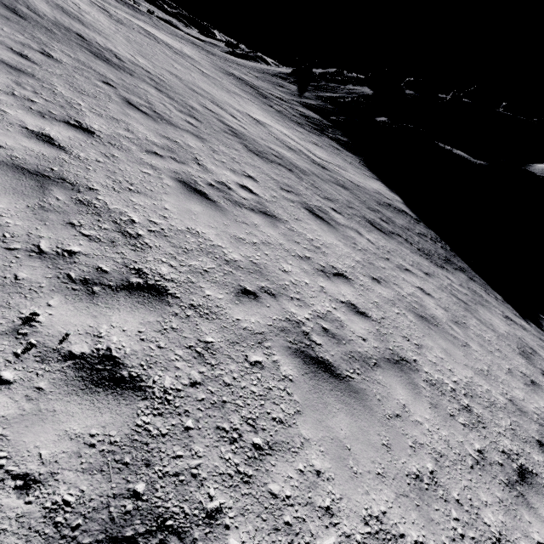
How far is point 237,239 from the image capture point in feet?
16.2

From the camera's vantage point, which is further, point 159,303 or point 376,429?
point 376,429

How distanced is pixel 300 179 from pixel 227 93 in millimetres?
12514

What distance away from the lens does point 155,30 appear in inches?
1276

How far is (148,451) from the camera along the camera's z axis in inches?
78.1

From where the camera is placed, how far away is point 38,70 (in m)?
6.07

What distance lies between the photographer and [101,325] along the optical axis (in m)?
2.51

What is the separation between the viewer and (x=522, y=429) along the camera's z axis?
489 centimetres

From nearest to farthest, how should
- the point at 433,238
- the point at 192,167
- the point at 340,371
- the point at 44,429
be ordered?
the point at 44,429, the point at 340,371, the point at 192,167, the point at 433,238

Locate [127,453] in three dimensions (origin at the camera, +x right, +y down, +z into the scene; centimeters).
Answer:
(-102, 128, 192)

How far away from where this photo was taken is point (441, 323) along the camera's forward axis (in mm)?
6832

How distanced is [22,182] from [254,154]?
827 cm

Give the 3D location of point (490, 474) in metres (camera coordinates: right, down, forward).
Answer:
(2.91, 2.69, 3.62)

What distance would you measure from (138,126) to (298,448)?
24.5ft

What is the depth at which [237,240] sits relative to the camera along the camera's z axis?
4.88m

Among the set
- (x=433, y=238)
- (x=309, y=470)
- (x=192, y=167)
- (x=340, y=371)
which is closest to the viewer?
(x=309, y=470)

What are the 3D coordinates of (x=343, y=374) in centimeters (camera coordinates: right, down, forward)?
(96, 137, 364)

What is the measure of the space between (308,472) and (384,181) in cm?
2191

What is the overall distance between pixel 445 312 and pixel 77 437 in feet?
27.8

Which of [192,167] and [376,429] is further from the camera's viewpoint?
[192,167]

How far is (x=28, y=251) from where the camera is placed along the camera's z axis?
2.70 m

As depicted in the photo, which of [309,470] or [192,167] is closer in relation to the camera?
[309,470]

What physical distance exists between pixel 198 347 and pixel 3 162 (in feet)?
11.2
